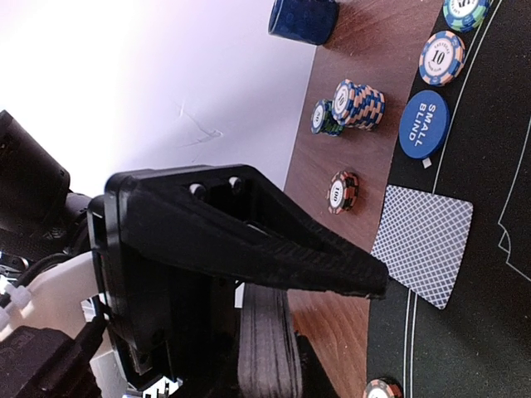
<question>Say the depth of the dark blue container @ column 307, row 21. Roughly is fine. Say it as you would aloud.</question>
<answer>thirty-four centimetres</answer>
<question>Say the depth of the blue disc @ column 425, row 122. Roughly is fine. Say it as you would aloud.</question>
<answer>sixteen centimetres</answer>
<question>Say the depth of the chip @ column 441, row 61. Roughly is fine. Say it as you would aloud.</question>
<answer>fourteen centimetres</answer>
<question>What's the sideways correction so the jaws line up with the dark blue container @ column 307, row 21? Roughly is fine. Say it as you would aloud.</question>
<answer>five centimetres to the right</answer>
<question>To point directly at the blue disc @ column 425, row 122, which way does the arm need to shift in the wrist camera view, upward or downward?</question>
<answer>up</answer>
